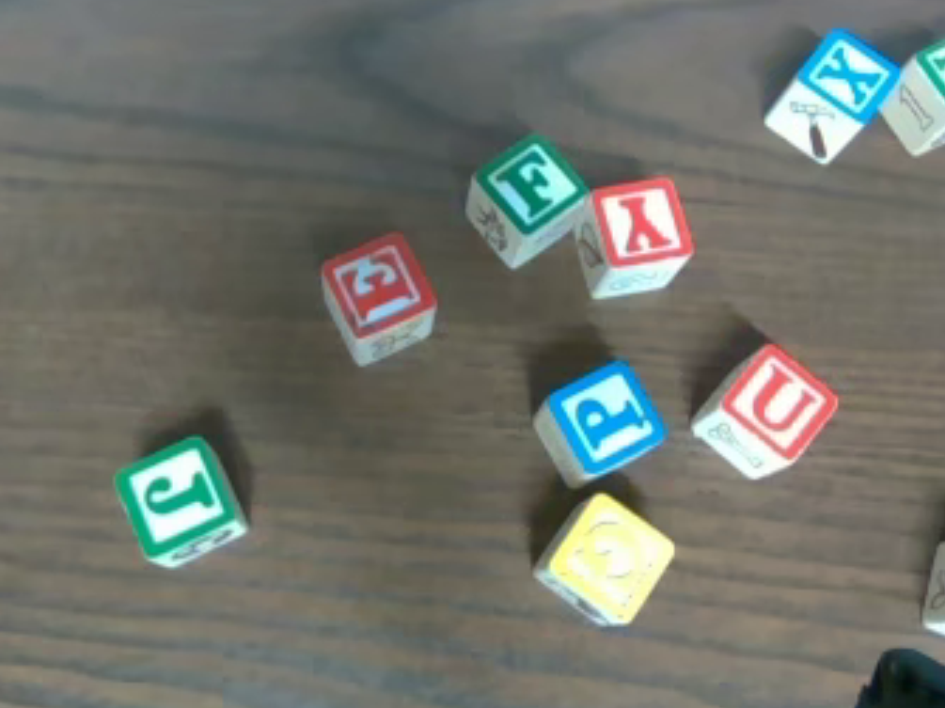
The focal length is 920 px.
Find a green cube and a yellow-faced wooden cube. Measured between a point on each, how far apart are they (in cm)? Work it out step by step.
Green cube: at (173, 489), depth ≈ 28.3 cm
Yellow-faced wooden cube: at (607, 557), depth ≈ 28.3 cm
Offset across the image ≈ 13.6 cm
Depth offset = 28.3 - 28.3 = 0.0 cm
Straight-line distance = √(offset across the image² + depth offset²) = √(13.6² + 0.0²) = 13.6 cm
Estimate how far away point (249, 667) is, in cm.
29.9
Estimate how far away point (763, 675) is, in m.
0.30
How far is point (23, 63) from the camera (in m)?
0.36
